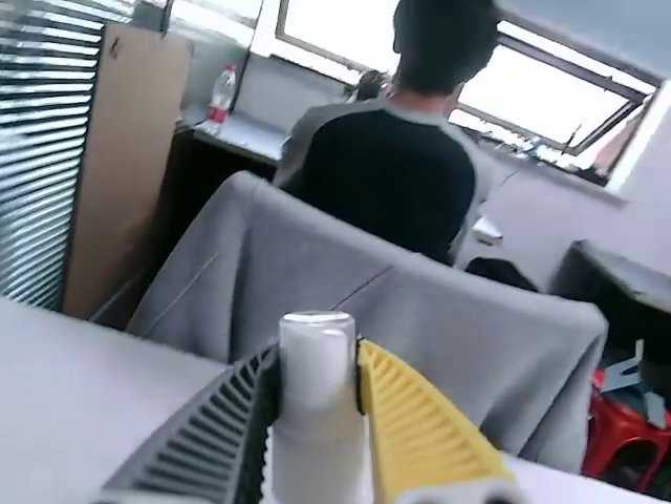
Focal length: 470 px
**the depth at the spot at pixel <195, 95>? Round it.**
It's roughly 129 centimetres from the lens.

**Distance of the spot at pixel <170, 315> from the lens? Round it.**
54 centimetres from the camera.

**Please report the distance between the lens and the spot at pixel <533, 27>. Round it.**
About 191 centimetres from the camera.

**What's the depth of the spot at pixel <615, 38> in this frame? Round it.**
It's 186 centimetres away.

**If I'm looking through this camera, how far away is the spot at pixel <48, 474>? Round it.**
About 36 centimetres from the camera.

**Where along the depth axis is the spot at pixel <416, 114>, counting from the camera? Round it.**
Roughly 80 centimetres.

